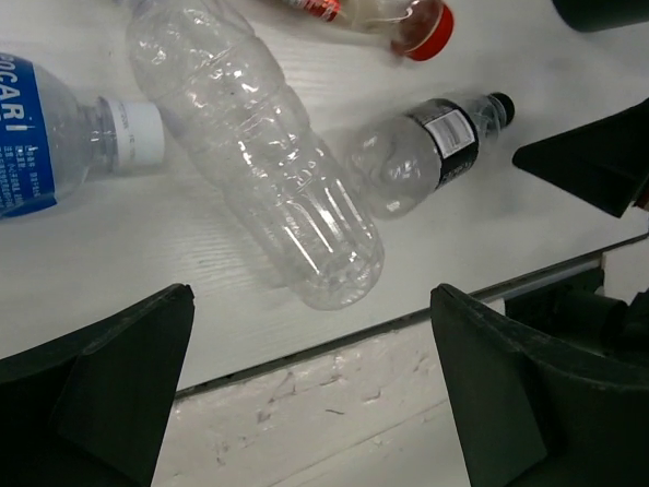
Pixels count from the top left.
the unlabelled bottle @ (260,162) depth - 217 mm.
the dark-label bottle @ (424,151) distance from the red-capped bottle @ (380,3) - 94 mm.
z offset the dark-label bottle @ (424,151) from the blue-label bottle @ (31,140) - 117 mm.
the red-capped bottle @ (380,3)/the point at (488,464) farther from lens - The red-capped bottle @ (380,3).
nearest pick (the point at (33,153), the point at (481,78)) - The point at (33,153).
the point at (438,274) camera depth - 370 mm.
measured distance the unlabelled bottle @ (260,162) to the blue-label bottle @ (31,140) - 98 mm.
